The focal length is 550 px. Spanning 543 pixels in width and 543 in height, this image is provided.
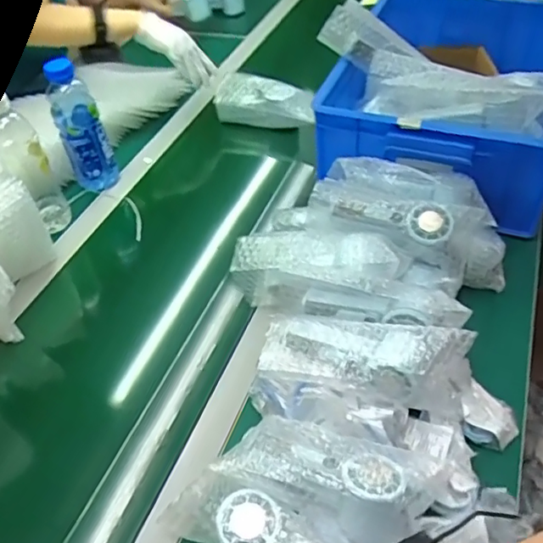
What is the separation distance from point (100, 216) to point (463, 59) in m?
0.717

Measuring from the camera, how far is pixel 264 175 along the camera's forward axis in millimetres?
1120

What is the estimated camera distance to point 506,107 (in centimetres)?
68.6

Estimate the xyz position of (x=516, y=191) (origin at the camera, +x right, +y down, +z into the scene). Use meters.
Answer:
(0.330, -0.108, 0.745)

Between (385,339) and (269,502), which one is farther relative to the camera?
(385,339)

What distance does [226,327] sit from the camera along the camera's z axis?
2.358ft

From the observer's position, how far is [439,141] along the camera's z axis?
28.43 inches

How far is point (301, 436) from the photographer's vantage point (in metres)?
0.539

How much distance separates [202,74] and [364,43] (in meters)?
0.319

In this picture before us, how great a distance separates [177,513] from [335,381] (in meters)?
0.196

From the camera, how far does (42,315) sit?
84.4cm

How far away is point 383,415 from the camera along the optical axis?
1.820 feet

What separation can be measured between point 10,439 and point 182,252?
1.829ft

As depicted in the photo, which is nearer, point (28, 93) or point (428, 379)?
point (428, 379)

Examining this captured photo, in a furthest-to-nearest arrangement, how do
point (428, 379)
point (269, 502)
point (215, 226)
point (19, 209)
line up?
point (215, 226), point (19, 209), point (428, 379), point (269, 502)

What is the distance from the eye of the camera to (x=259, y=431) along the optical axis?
54.7 cm

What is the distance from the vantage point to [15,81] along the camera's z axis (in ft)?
3.269

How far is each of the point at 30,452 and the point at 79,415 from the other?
116mm

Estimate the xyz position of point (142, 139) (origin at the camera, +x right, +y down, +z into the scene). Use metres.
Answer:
(-0.251, -0.256, 1.069)

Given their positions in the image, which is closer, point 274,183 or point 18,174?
point 18,174

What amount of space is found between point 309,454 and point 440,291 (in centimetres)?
22.9

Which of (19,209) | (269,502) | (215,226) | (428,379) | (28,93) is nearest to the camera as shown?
(269,502)

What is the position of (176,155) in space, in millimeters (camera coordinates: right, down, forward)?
(-195, -237, 1130)
